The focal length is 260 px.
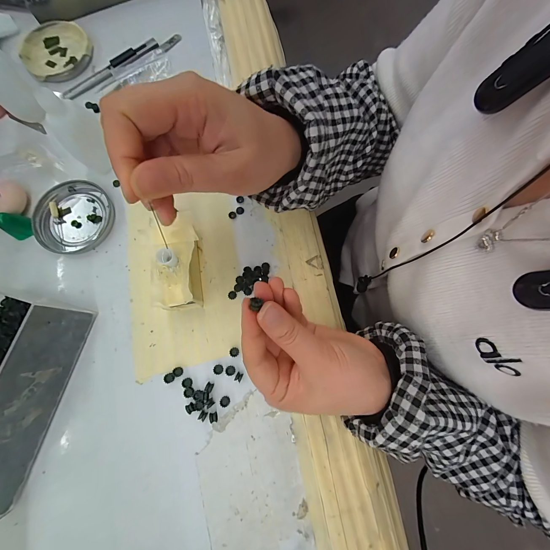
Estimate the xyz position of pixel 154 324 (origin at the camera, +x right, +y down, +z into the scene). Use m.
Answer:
(-0.117, 0.048, 0.253)

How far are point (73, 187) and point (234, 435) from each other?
0.304 m

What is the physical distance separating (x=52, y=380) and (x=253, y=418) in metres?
0.175

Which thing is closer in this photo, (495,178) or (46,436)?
(495,178)

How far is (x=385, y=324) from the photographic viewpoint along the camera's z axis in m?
0.223

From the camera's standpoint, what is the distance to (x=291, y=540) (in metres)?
0.217

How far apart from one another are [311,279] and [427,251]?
0.341 ft

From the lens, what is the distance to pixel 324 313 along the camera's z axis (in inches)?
9.98

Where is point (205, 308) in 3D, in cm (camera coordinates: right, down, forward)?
(-6.8, 3.3, 25.5)

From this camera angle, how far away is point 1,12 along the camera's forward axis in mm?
335

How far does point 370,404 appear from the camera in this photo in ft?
0.591

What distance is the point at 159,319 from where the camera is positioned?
25.3cm

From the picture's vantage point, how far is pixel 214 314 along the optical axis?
0.254 m

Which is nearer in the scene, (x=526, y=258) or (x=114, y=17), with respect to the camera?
(x=526, y=258)

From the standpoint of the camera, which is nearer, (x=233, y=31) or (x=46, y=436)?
(x=46, y=436)

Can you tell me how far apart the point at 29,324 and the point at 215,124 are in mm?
193

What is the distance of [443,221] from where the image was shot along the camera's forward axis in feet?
0.615

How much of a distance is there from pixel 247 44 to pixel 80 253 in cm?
31.5

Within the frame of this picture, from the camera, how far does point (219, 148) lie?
0.154 metres

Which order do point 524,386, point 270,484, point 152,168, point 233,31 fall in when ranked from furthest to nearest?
point 233,31 > point 270,484 > point 524,386 > point 152,168

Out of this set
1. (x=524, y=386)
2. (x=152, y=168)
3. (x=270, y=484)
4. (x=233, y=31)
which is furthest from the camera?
(x=233, y=31)

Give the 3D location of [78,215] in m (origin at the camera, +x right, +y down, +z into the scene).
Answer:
(-0.209, -0.063, 0.277)

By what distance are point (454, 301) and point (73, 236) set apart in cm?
35.3
